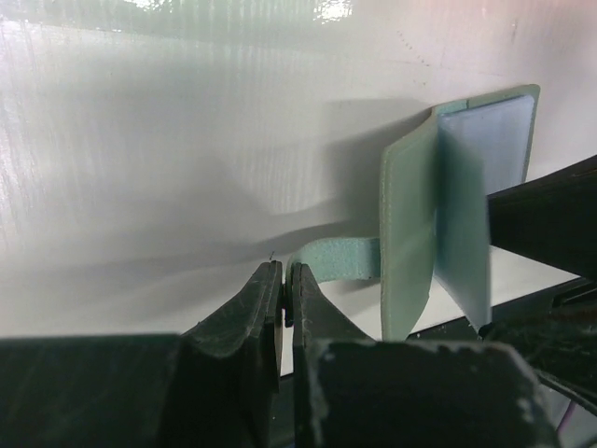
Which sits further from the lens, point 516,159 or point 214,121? point 516,159
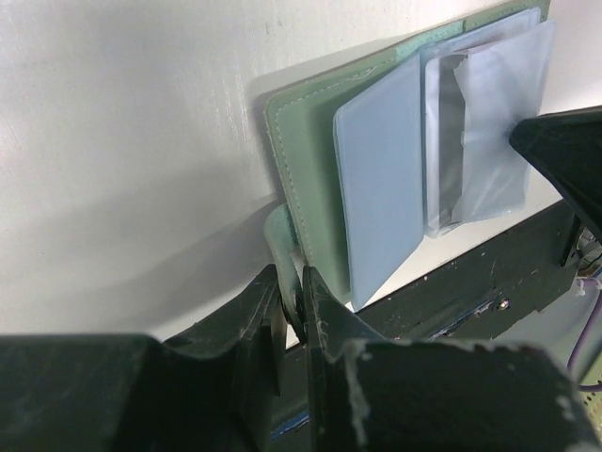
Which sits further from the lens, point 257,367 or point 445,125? point 445,125
